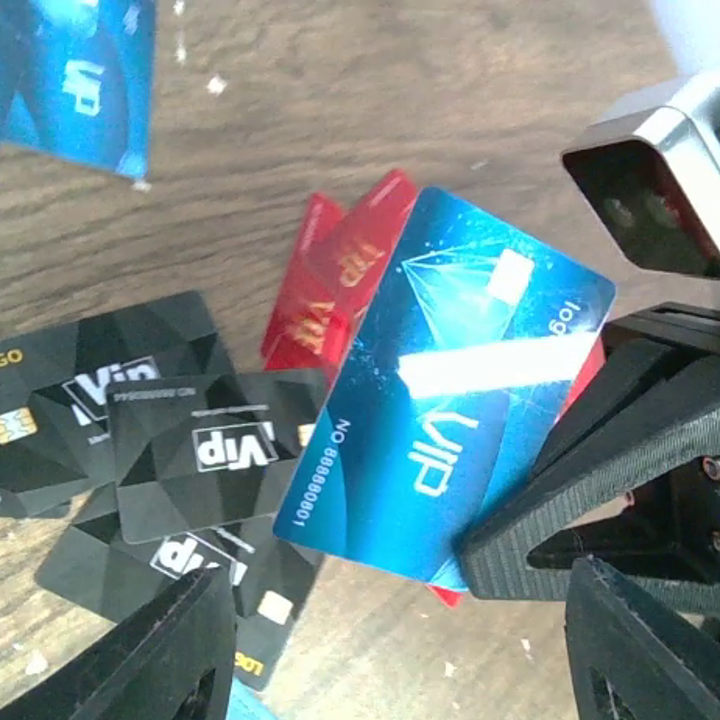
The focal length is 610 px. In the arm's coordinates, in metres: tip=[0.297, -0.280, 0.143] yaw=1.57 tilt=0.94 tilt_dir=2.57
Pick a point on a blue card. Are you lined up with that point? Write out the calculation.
Blue card: at (438, 390)
Spot straight below the gripper: (158, 590)
Offset right in the picture ≈ 0.025 m
Offset up in the picture ≈ 0.044 m
Picture right, in the arm's axes = (cos(yaw), sin(yaw)) = (cos(1.57), sin(1.57)) = (0.001, 1.000)
Picture up, in the arm's axes = (-sin(yaw), cos(yaw)) = (-1.000, 0.001)
Move = offset right · picture right + offset up · picture up = 0.025 · (0.001, 1.000) + 0.044 · (-1.000, 0.001) = (-0.044, 0.025) m
New position = tip + move = (0.297, -0.280) + (-0.044, 0.025) = (0.253, -0.255) m
Distance to move = √((-0.044)² + 0.025²) = 0.051 m
Lined up (within 0.02 m)? 0.051 ≥ 0.02, so no
